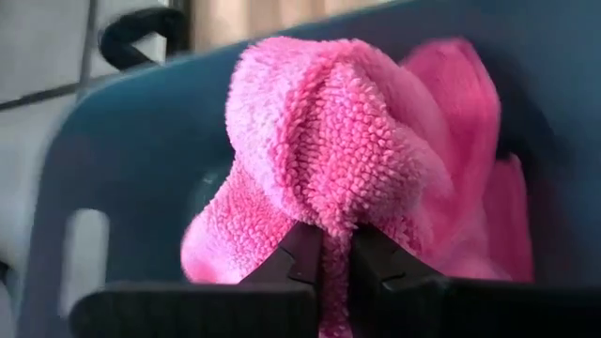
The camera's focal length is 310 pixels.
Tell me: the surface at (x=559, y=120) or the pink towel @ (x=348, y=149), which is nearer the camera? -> the pink towel @ (x=348, y=149)
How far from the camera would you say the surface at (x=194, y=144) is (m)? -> approx. 0.231m
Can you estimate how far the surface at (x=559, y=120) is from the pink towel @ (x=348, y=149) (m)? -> approx. 0.122m
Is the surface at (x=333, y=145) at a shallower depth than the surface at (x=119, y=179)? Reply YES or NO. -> YES
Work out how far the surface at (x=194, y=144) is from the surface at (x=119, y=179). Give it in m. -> approx. 0.056m
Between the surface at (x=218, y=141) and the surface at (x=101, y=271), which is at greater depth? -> the surface at (x=218, y=141)
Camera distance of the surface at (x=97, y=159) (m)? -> approx. 0.190m
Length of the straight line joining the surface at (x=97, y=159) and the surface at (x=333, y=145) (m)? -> approx. 0.172m
